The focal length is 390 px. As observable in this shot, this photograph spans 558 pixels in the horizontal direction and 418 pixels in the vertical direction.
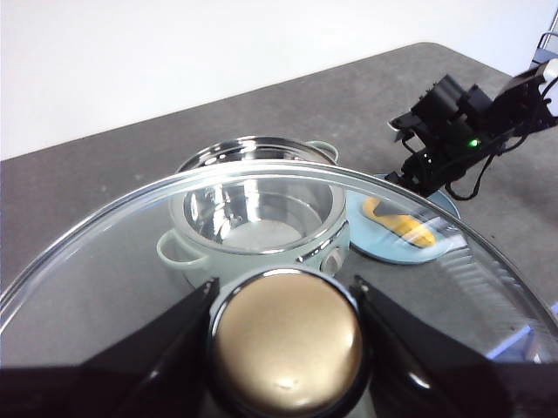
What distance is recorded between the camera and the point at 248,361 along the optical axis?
0.094m

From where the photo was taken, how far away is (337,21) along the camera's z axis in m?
1.032

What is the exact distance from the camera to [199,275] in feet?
1.555

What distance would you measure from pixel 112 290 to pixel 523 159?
0.765m

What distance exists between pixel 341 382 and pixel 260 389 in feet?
0.062

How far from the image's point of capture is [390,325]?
96mm

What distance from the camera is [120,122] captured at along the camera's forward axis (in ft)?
2.946

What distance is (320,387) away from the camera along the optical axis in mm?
91

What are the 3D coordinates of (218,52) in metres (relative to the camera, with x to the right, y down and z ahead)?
(-0.155, -0.363, 0.918)

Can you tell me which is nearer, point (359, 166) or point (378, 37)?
point (359, 166)

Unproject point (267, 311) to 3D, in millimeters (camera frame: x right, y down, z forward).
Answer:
(-5, 26, 102)

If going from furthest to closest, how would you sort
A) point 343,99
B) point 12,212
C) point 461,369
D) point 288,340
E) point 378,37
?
1. point 378,37
2. point 343,99
3. point 12,212
4. point 288,340
5. point 461,369

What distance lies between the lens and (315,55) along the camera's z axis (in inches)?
41.75

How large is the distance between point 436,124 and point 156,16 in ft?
1.989

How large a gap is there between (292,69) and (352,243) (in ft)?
2.013

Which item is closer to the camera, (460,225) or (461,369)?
(461,369)

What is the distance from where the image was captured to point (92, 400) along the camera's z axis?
0.059m

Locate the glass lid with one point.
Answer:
(132, 252)
